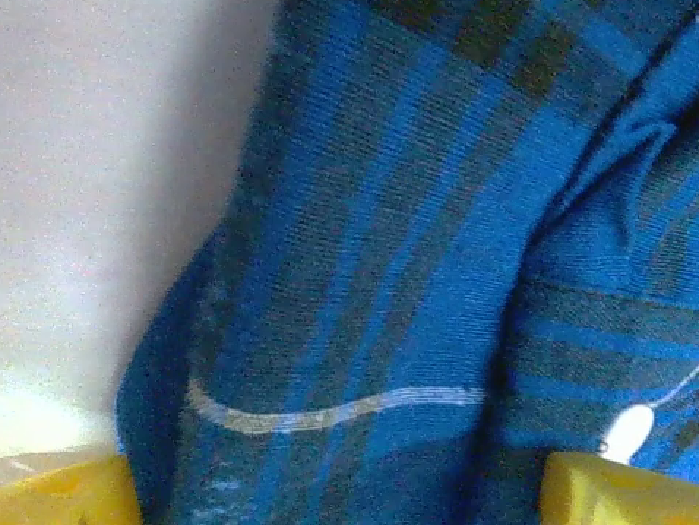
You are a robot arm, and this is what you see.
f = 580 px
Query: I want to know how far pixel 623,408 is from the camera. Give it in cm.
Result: 9.3
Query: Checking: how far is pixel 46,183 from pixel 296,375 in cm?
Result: 3.6
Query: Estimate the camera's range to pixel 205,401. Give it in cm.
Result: 7.1
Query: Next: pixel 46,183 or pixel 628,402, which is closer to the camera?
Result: pixel 46,183
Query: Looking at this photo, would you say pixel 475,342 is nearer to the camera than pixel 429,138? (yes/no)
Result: No
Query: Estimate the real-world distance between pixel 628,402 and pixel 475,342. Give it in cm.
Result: 2.9
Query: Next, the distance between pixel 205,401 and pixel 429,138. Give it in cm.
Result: 4.1
